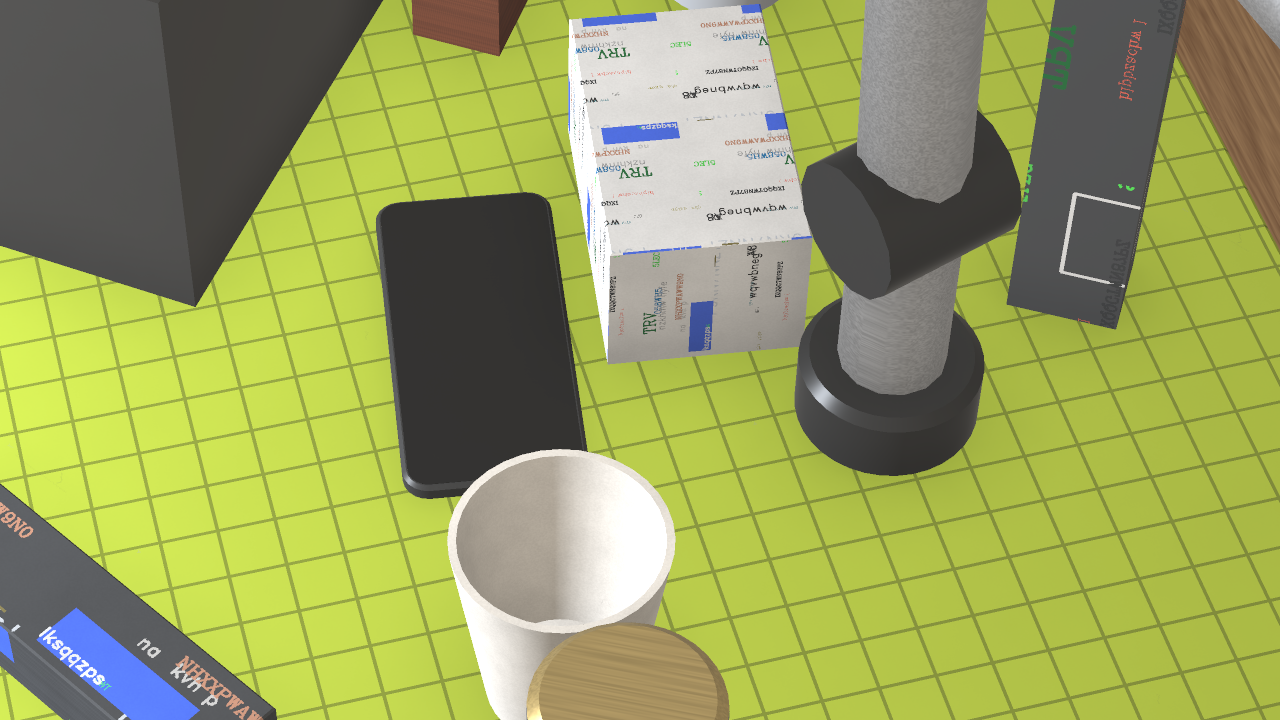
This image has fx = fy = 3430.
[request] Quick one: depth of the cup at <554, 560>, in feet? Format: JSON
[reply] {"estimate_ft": 4.1}
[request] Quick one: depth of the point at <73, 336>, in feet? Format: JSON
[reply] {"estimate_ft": 4.5}
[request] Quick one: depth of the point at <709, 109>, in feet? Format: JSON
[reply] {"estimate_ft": 4.4}
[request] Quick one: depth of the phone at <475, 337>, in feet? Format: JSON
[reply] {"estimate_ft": 4.4}
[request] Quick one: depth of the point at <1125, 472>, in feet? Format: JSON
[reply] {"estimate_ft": 4.4}
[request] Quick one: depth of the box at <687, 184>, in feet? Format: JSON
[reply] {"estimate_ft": 4.4}
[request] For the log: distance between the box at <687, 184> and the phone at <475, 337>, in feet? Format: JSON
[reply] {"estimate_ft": 0.3}
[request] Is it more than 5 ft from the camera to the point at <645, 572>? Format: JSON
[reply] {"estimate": false}
